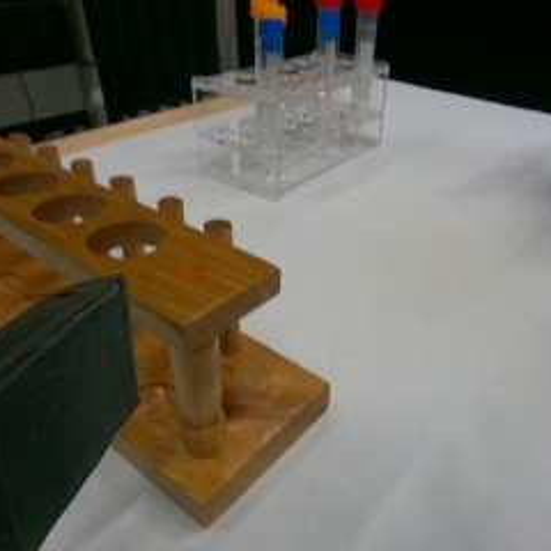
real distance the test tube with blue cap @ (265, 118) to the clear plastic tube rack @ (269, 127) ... 0.7 centimeters
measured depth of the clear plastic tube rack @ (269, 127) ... 35.6 centimeters
